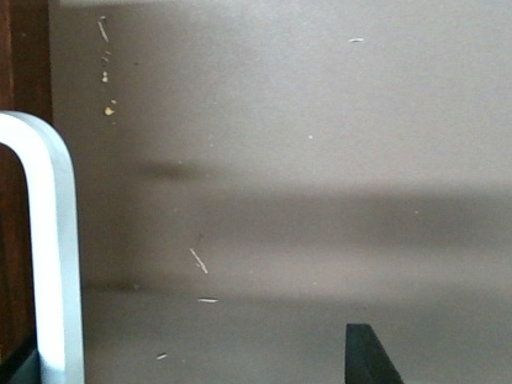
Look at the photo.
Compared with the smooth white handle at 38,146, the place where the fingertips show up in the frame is lower.
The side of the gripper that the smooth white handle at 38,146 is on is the left.
